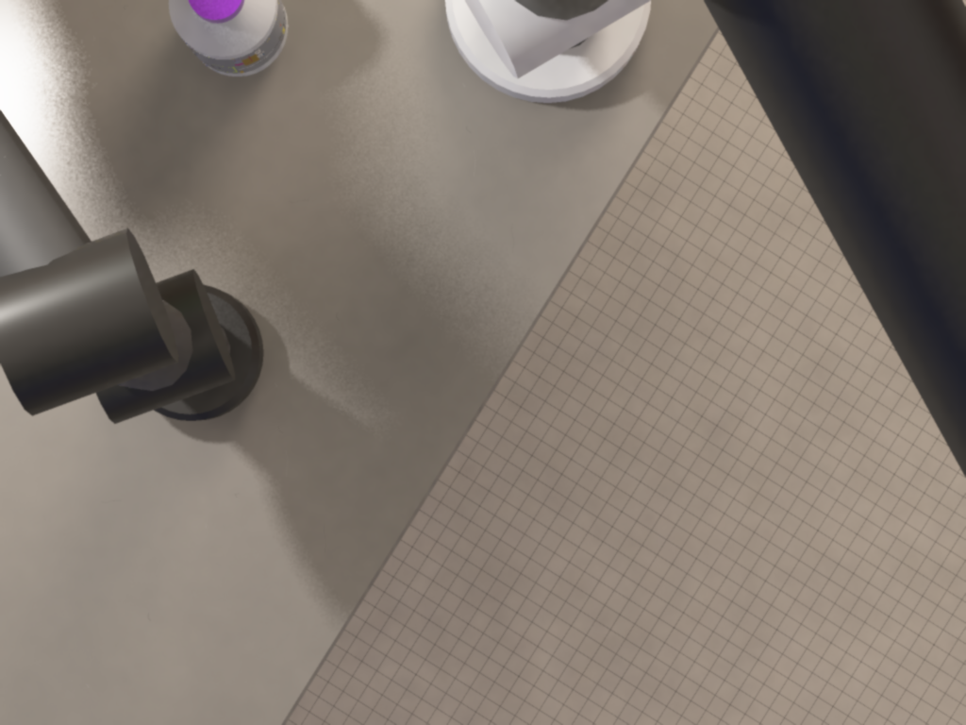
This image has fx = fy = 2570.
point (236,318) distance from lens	1.5 m.
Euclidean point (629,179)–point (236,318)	0.8 m.
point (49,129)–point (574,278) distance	0.8 m.
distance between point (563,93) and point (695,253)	0.7 m.
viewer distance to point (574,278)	2.2 m.
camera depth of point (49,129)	1.5 m.
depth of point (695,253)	2.2 m.
